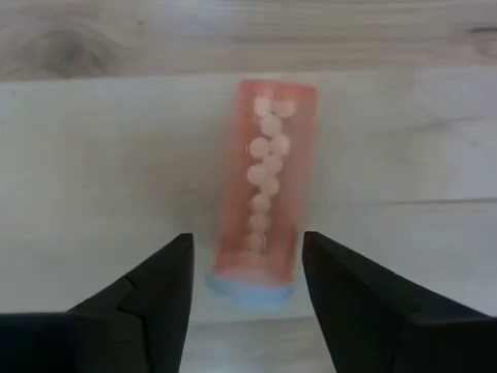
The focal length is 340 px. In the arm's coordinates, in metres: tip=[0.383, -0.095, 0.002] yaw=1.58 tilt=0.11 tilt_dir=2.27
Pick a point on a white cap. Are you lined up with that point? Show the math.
White cap: at (247, 290)
Spot straight below the gripper: (246, 243)
Error right in the image: about 0.001 m
Error up in the image: about -0.018 m
Image right, in the arm's axes = (cos(yaw), sin(yaw)) = (cos(1.58), sin(1.58)) = (-0.009, 1.000)
Image up, in the arm's axes = (-sin(yaw), cos(yaw)) = (-1.000, -0.009)
Move = error right * image right + error up * image up = 0.001 * (-0.009, 1.000) + (-0.018) * (-1.000, -0.009) = (0.018, 0.001) m
Target = tip + move = (0.383, -0.095) + (0.018, 0.001) = (0.401, -0.094) m
Distance to move = sqrt(0.018^2 + 0.001^2) = 0.018 m
Lined up (within 0.02 m)? 0.018 < 0.02, so yes
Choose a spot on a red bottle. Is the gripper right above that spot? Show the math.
Red bottle: at (260, 187)
Spot straight below the gripper: (246, 243)
Error right in the image: about 0.004 m
Error up in the image: about 0.020 m
Image right, in the arm's axes = (cos(yaw), sin(yaw)) = (cos(1.58), sin(1.58)) = (-0.009, 1.000)
Image up, in the arm's axes = (-sin(yaw), cos(yaw)) = (-1.000, -0.009)
Move = error right * image right + error up * image up = 0.004 * (-0.009, 1.000) + 0.020 * (-1.000, -0.009) = (-0.020, 0.004) m
Target = tip + move = (0.383, -0.095) + (-0.020, 0.004) = (0.363, -0.091) m
Distance to move = sqrt((-0.020)^2 + 0.004^2) = 0.02040 m
Lined up (within 0.02 m)? 0.02040 >= 0.02, so no
